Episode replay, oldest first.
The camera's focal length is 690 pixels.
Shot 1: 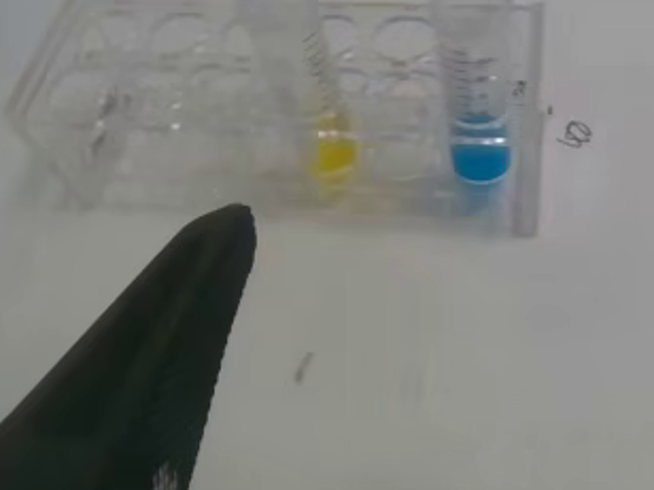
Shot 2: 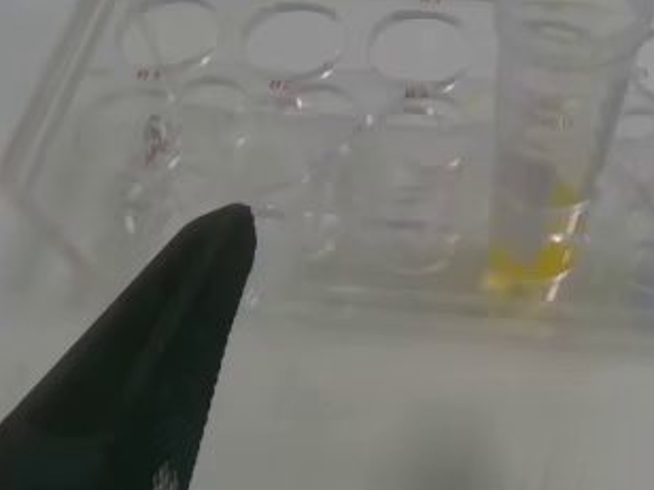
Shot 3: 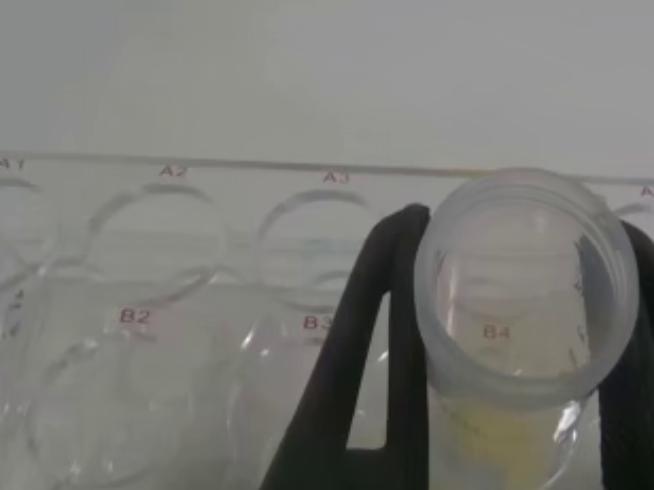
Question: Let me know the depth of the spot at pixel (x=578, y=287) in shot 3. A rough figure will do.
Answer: 4 inches

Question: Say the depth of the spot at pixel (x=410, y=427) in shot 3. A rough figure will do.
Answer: 3 inches

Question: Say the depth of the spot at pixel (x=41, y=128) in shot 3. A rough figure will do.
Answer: 11 inches

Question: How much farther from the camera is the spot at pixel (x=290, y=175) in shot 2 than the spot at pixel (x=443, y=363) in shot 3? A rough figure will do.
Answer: 7 inches

